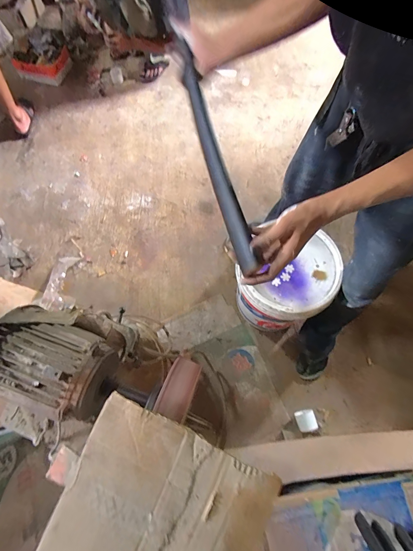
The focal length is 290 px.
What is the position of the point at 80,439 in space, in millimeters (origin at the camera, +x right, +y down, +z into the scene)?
(-218, 283, 492)

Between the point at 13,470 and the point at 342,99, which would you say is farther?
the point at 13,470

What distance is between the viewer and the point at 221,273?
1.232 m

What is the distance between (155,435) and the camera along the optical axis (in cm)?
32.4

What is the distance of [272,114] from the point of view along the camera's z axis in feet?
5.305

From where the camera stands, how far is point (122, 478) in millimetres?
314

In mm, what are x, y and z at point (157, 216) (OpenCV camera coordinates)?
(-235, -283, 1360)

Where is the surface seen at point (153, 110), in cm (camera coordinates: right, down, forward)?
(-30.8, -96.5, 166.9)

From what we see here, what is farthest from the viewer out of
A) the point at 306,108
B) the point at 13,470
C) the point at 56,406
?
the point at 306,108

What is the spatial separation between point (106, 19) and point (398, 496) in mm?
2417

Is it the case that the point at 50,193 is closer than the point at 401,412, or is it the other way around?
the point at 401,412

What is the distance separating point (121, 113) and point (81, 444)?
1714 millimetres

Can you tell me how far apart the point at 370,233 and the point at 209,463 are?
584 mm

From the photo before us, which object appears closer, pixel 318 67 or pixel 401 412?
pixel 401 412

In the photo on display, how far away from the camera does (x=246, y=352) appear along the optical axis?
3.623ft

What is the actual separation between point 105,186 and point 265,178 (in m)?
0.809

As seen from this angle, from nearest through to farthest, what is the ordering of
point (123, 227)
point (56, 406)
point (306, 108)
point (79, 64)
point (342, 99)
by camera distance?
1. point (56, 406)
2. point (342, 99)
3. point (123, 227)
4. point (306, 108)
5. point (79, 64)

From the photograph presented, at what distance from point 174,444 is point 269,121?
67.16 inches

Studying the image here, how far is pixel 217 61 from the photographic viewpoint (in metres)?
0.549

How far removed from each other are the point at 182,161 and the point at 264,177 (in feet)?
1.424

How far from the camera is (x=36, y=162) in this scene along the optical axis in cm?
151.0

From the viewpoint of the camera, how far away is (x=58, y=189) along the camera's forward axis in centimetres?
144.6

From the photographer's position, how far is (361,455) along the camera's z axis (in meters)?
0.675
